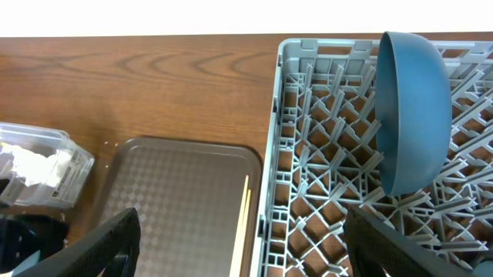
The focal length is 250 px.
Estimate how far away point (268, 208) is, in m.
0.375
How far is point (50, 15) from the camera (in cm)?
65.2
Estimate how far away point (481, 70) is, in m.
0.448
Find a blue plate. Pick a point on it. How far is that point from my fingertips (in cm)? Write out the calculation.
Where the fingertips would meet: pixel (243, 228), depth: about 9.5 cm
Blue plate: pixel (413, 99), depth: about 22.2 cm
Forward = object depth - fingertip depth = 22.2 - 9.5 = 12.7 cm
Right of the fingertips: about 15.2 cm
Down from the fingertips: about -6.8 cm
Total distance = sqrt(forward^2 + right^2 + down^2) = sqrt(12.7^2 + 15.2^2 + (-6.8)^2) = 20.9 cm
